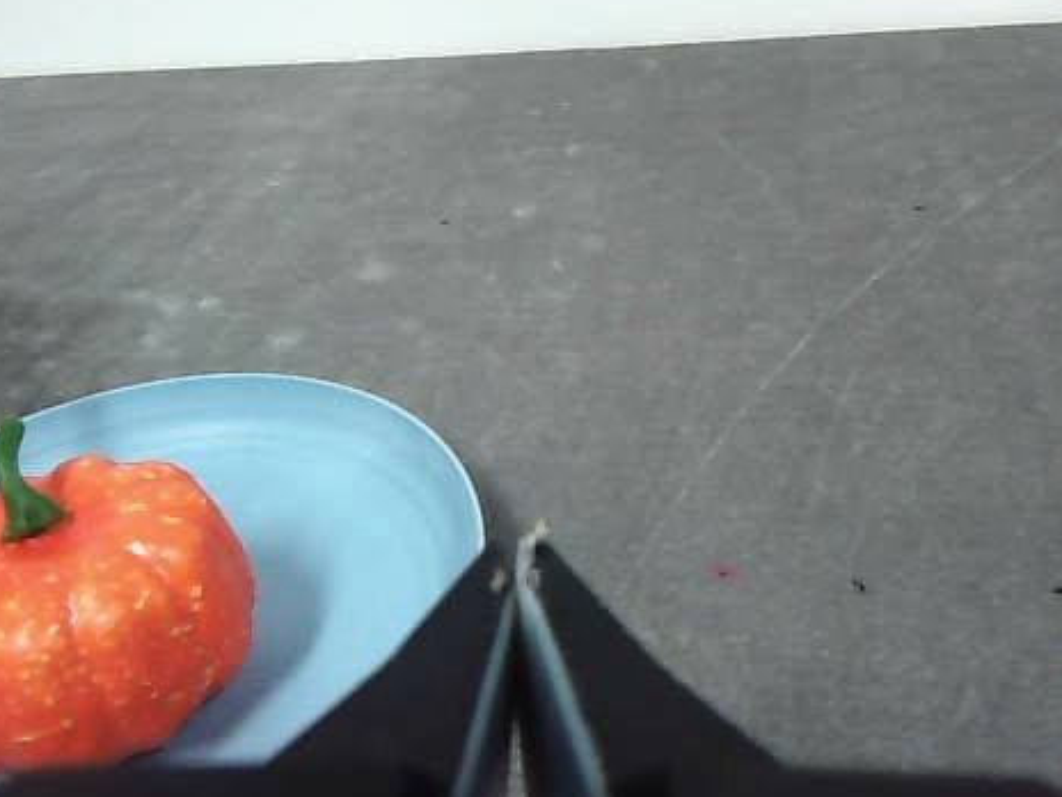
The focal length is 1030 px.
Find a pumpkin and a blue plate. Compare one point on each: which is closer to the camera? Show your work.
Pumpkin: pixel (76, 610), depth ≈ 23.1 cm
Blue plate: pixel (362, 486), depth ≈ 33.1 cm
Comparison: 23.1 < 33.1
Closer: pumpkin
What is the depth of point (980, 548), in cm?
29.4
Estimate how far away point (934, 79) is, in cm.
61.3
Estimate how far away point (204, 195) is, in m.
0.568
